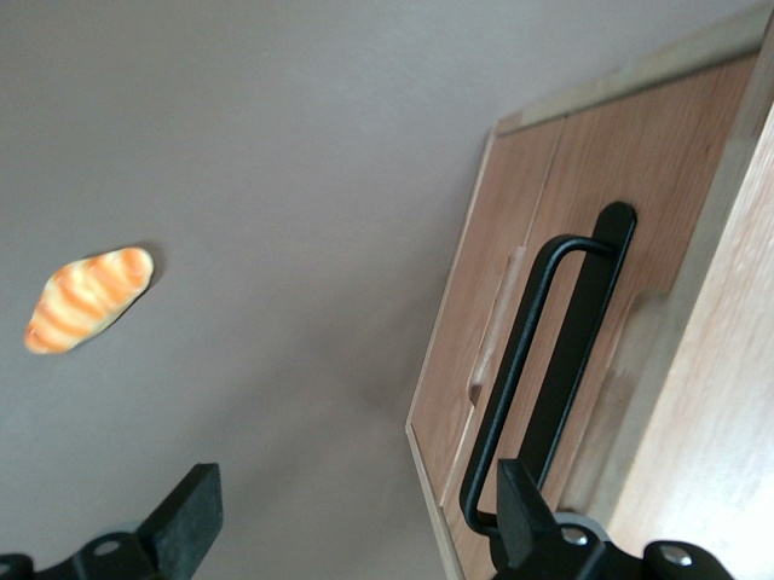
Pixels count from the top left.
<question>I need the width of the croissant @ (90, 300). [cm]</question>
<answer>6.6 centimetres.</answer>
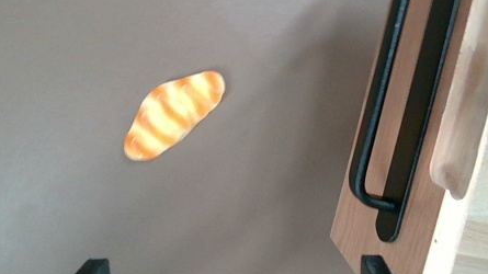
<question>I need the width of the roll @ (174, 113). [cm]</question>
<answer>6.2 centimetres.</answer>
